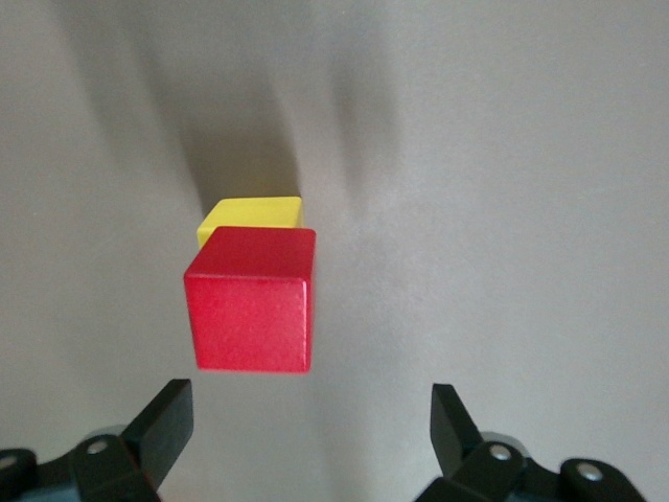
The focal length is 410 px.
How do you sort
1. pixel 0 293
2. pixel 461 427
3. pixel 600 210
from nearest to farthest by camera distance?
pixel 461 427 < pixel 600 210 < pixel 0 293

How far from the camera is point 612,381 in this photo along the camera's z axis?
1.004 ft

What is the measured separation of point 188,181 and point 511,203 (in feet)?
0.639

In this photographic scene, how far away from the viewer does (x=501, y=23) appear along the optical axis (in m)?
0.205

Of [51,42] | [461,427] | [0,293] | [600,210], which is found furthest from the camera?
[0,293]

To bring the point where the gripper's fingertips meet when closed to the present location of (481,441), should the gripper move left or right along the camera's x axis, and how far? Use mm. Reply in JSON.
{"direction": "right", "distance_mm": 51}

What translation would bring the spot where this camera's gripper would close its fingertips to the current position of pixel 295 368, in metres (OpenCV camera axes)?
(-0.008, -0.014, 0.010)

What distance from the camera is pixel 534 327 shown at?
0.934ft

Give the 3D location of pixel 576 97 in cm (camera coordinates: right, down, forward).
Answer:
(13.1, -8.7, 22.1)

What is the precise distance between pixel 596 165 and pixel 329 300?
0.182m

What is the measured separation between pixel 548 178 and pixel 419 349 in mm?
142

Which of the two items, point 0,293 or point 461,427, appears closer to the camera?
point 461,427

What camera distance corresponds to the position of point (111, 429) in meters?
0.325

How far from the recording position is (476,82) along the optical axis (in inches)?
8.55

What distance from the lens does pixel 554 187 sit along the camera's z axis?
242 mm

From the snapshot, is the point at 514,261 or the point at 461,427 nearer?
the point at 461,427

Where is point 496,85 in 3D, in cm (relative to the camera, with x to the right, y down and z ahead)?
(8.6, -9.2, 21.8)

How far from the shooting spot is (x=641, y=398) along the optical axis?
31.3 cm

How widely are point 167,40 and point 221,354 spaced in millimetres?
162

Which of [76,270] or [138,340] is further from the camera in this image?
[138,340]

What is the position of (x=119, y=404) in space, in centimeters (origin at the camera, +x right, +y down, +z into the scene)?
(-17.0, 11.6, 31.4)

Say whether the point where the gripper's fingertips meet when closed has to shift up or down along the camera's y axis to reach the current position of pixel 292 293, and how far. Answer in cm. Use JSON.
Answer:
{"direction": "up", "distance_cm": 4.7}

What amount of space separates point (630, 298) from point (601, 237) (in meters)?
0.055

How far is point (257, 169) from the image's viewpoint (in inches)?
9.33

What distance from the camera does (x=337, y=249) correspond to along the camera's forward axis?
0.851 feet

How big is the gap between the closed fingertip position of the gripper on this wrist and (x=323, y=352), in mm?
130

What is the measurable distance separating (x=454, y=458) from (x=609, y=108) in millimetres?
210
